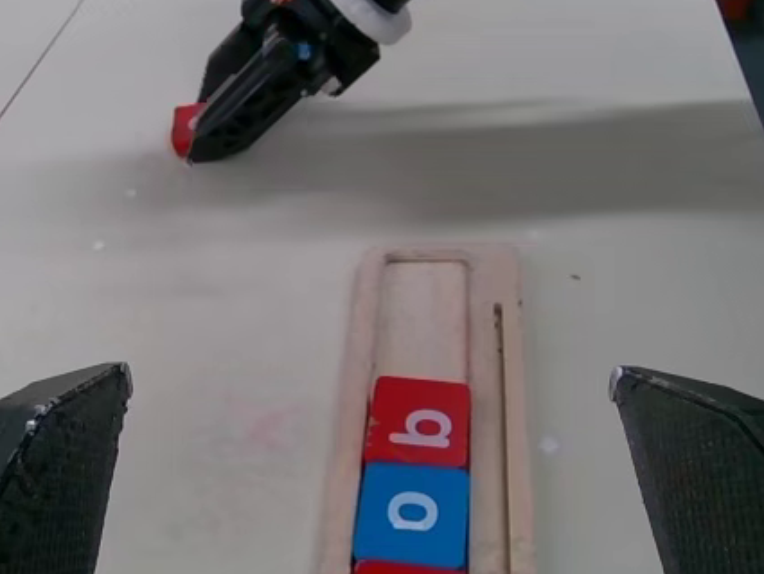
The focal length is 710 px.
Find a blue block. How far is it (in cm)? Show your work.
Position in the image: (412, 504)
Edges: (358, 510), (467, 520)
Apparent size = √((467 - 358)² + (520 - 510)²) = 109 px
Physical size ≈ 3.1 cm
Depth = focal length × physical size / apparent size = 710 × 3.1 / 109 = 20.2 cm
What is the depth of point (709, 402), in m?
0.081
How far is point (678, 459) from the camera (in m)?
0.086
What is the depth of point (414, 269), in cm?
26.6
